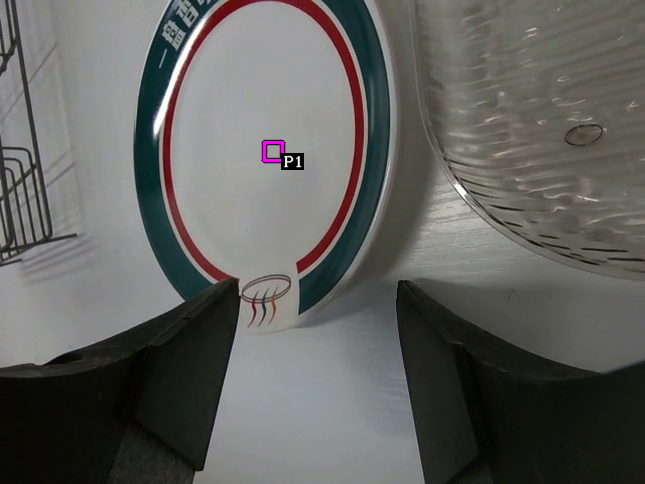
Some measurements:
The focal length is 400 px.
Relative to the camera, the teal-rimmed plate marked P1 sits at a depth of 19 cm.
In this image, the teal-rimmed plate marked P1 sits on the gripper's left.
